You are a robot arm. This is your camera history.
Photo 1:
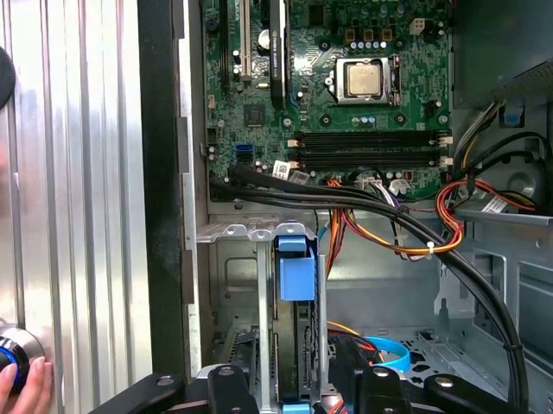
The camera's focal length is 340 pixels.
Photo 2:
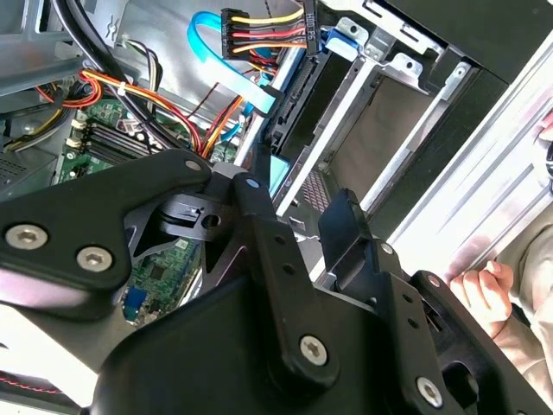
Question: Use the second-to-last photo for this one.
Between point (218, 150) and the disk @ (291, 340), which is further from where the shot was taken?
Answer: point (218, 150)

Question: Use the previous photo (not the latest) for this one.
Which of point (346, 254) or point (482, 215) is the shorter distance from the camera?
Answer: point (482, 215)

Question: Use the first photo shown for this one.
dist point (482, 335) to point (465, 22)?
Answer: 11.6 inches

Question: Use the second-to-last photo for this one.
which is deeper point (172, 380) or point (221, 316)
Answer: point (221, 316)

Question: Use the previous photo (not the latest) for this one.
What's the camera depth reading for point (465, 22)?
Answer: 12.8 inches

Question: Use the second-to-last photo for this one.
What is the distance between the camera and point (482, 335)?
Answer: 11.8 inches

